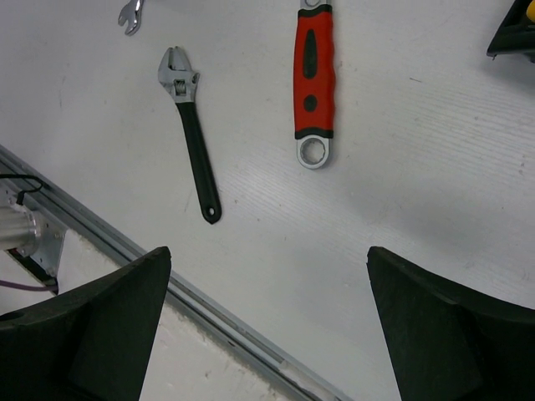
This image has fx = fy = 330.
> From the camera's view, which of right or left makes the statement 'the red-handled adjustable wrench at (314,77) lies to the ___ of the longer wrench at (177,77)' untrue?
left
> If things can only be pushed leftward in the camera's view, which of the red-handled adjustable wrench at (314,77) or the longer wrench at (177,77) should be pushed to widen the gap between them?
the longer wrench
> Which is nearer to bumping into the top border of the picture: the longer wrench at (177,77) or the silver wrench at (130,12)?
the silver wrench
